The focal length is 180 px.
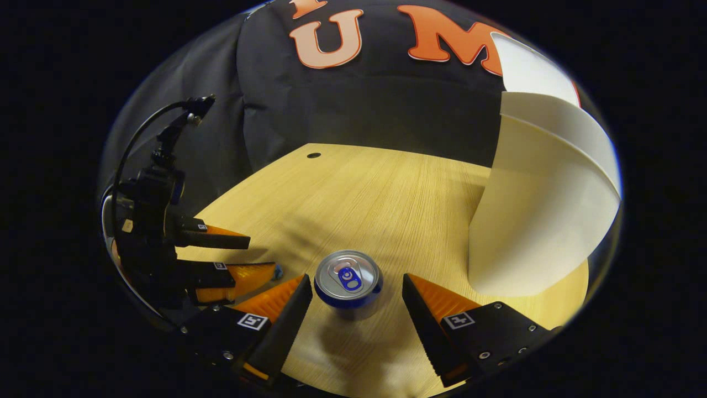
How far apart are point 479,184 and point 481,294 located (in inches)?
14.05

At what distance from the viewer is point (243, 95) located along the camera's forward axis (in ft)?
1.631

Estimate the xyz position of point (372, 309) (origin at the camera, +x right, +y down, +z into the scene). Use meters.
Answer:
(0.023, 0.157, 0.195)

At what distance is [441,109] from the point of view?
1.344 ft

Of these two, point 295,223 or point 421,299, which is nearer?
point 421,299

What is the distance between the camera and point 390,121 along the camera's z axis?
53.0cm

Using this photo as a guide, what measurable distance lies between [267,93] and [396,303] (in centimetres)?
83.7

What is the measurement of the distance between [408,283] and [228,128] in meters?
0.791

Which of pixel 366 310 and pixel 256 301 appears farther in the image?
pixel 366 310

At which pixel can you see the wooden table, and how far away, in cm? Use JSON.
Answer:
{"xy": [386, 199], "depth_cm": 39.0}

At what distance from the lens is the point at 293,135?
671 mm

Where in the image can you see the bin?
(541, 221)

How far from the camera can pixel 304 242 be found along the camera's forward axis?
0.300 meters

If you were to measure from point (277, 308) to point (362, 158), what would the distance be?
54.9 centimetres

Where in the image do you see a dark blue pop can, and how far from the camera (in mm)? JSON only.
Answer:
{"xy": [348, 276], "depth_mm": 147}

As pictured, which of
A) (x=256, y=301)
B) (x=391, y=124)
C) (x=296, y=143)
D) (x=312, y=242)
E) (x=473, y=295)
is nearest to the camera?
(x=256, y=301)

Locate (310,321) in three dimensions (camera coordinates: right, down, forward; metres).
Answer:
(-0.059, 0.177, 0.181)

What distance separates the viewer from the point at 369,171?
19.51 inches

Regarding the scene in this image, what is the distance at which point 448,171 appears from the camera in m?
0.478

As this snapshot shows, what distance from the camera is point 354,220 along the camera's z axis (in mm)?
340
